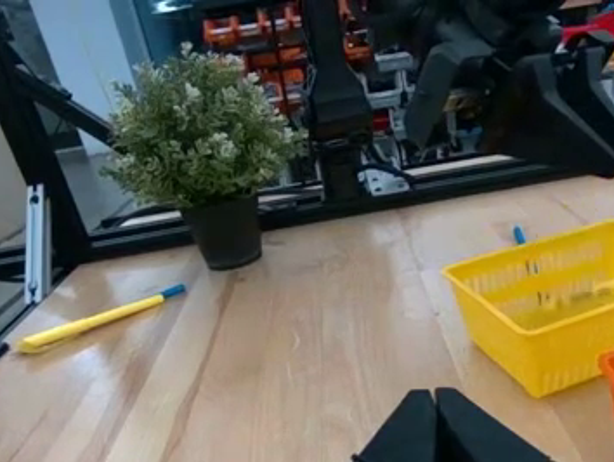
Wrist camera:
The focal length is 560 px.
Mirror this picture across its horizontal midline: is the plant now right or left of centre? left
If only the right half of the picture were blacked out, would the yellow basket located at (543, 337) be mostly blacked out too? yes
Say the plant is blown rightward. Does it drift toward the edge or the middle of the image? the middle
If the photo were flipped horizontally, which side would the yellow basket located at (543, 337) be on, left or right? left
